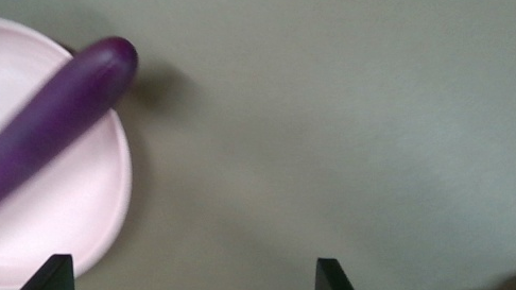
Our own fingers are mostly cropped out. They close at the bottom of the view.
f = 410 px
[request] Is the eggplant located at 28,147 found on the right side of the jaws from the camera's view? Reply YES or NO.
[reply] NO.
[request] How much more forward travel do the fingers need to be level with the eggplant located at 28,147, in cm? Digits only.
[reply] 8.8
